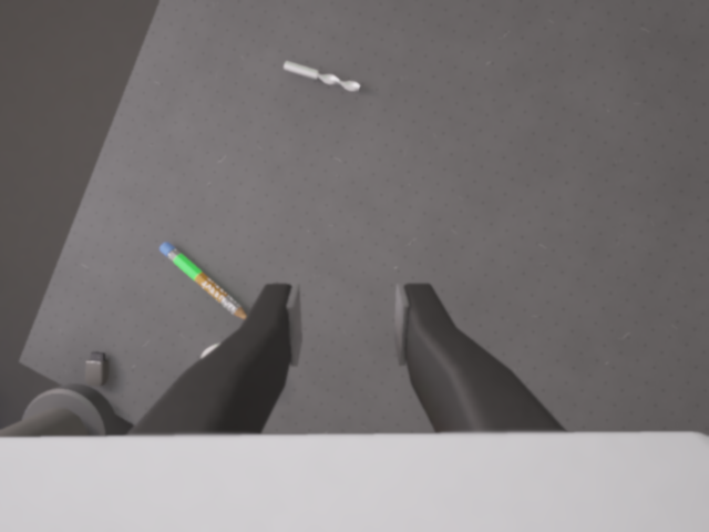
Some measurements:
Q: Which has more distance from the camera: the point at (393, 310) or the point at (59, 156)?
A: The point at (59, 156).
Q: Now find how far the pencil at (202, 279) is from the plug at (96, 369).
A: roughly 5.4 inches
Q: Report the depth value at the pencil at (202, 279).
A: 14.5 inches.
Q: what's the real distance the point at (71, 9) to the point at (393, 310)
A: ~62.1 inches
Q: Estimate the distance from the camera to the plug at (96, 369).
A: 15.1 inches.
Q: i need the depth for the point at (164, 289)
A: It's roughly 15.1 inches from the lens.
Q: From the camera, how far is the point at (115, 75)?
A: About 50.3 inches from the camera.
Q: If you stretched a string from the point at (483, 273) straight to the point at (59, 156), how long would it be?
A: The distance is about 58.1 inches.
